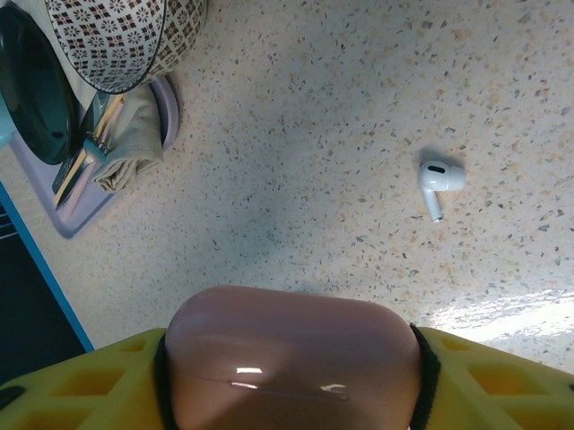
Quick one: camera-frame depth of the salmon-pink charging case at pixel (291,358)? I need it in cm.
7.2 centimetres
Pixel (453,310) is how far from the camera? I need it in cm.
20.7 centimetres
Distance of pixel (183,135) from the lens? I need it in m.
0.286 metres
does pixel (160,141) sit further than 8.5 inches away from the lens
yep
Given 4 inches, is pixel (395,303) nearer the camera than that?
nope
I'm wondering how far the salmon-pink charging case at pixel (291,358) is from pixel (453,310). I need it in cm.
16.8 centimetres
